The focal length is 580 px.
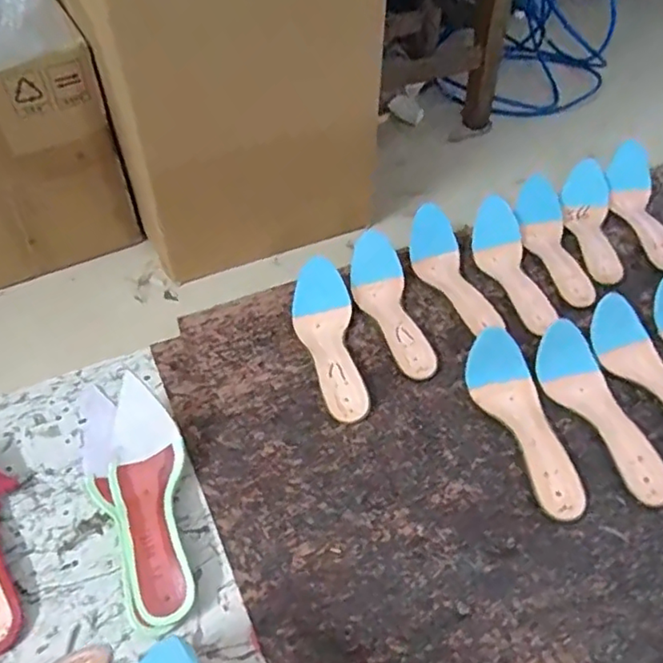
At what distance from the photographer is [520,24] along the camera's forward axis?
5.270 feet

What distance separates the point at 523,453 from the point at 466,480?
7.0 cm

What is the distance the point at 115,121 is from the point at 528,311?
58.8 centimetres

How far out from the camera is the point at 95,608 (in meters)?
0.536

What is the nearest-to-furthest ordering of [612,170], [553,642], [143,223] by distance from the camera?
[553,642]
[143,223]
[612,170]

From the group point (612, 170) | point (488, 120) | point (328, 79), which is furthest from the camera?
point (488, 120)

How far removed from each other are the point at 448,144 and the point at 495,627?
0.866m

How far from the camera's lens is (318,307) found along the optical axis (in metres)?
0.762

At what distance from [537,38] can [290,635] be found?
1301 millimetres

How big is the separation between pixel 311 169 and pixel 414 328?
0.949 feet

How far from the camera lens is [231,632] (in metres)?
0.522

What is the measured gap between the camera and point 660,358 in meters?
0.712

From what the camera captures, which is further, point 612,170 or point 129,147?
point 612,170

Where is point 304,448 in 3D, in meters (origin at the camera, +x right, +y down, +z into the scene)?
(-0.030, 0.129, 0.648)

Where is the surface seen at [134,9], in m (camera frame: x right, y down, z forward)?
(-0.205, -0.336, 0.609)

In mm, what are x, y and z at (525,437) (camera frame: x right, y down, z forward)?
(215, 117, 646)

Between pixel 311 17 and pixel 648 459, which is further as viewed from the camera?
pixel 311 17

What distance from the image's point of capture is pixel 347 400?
68.1 cm

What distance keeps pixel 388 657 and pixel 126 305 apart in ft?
1.805

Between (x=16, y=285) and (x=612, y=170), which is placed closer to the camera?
(x=16, y=285)

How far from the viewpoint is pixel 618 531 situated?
58.5cm

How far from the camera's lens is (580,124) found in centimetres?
118.4

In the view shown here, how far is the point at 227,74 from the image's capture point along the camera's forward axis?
0.722 meters
